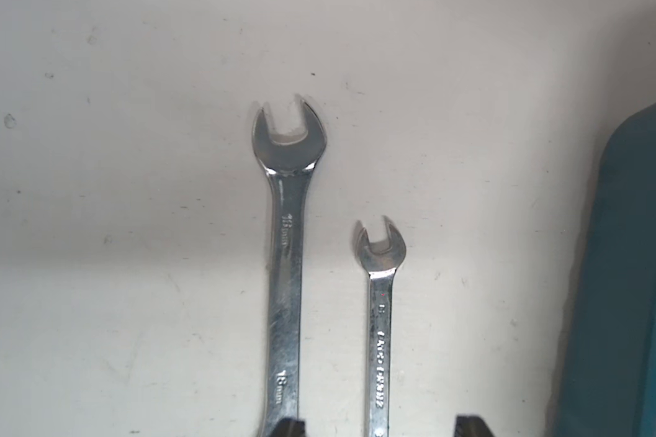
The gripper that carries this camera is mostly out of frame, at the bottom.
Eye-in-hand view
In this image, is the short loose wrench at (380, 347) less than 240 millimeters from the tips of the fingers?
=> yes
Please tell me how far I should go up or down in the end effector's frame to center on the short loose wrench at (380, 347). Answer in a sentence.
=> The TCP, moving up or down in gripper coordinates to center on the short loose wrench at (380, 347), needs to go 56 millimeters down.
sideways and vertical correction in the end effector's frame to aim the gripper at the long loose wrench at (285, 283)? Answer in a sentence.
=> To center the long loose wrench at (285, 283) on the tool axis, the gripper moves 44 millimeters left and 28 millimeters down.
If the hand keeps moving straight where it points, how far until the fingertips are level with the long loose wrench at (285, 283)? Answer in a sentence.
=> Depth-wise, along the approach, the long loose wrench at (285, 283) lies in front of the fingers by 88 millimeters.
